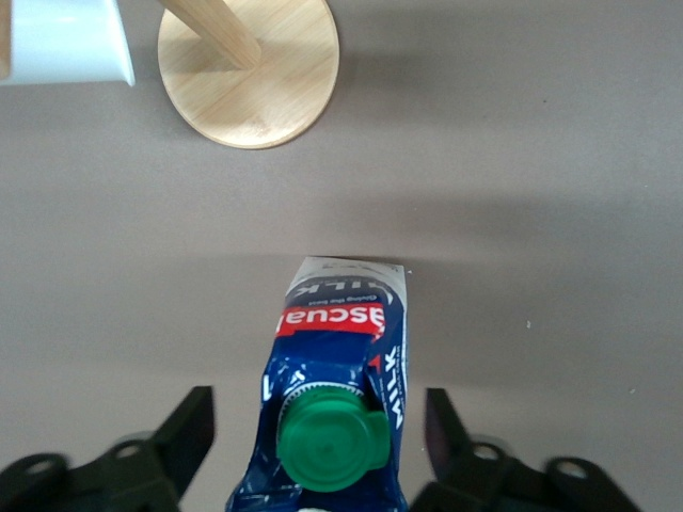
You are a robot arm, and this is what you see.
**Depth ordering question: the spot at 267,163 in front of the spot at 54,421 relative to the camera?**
Yes

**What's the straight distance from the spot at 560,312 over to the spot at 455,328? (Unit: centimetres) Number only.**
8.1

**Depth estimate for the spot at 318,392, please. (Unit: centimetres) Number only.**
13.0

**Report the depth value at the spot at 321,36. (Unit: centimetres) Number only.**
27.6

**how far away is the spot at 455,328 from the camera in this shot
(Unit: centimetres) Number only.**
32.2

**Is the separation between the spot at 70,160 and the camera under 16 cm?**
No

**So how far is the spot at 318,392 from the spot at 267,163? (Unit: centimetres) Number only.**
21.5

